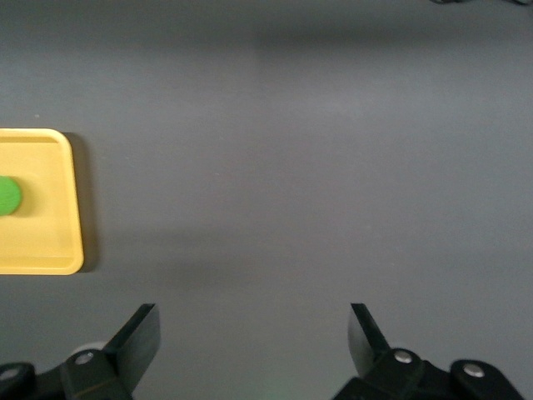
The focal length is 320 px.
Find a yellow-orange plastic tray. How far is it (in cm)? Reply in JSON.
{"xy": [42, 233], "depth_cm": 60.1}
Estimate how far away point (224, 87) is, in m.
0.551
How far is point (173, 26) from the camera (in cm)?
53.4
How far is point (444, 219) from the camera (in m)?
0.589
